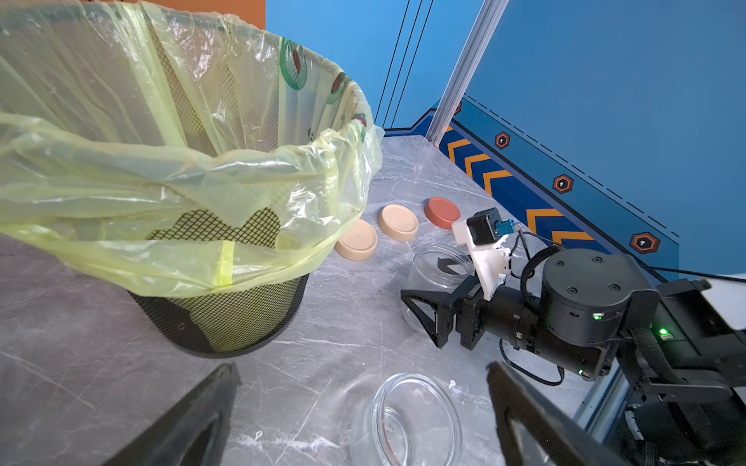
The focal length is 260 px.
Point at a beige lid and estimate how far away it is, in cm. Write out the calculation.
Location: (397, 222)
Opposite edges: (380, 214), (417, 230)
Size in the image = √((417 − 380)² + (230 − 214)²) = 40 px
Real size ≈ 7.9 cm
Distance = focal length × real size / size in the image = 260 × 7.9 / 40 = 51.4 cm
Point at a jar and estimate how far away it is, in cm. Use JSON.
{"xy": [441, 266], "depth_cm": 43.5}
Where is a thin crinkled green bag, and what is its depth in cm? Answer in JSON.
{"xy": [167, 113], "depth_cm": 25.0}
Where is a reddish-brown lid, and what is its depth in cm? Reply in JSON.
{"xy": [441, 211], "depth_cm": 58.7}
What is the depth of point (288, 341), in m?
0.336
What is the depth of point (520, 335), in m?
0.289
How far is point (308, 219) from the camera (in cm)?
16.3
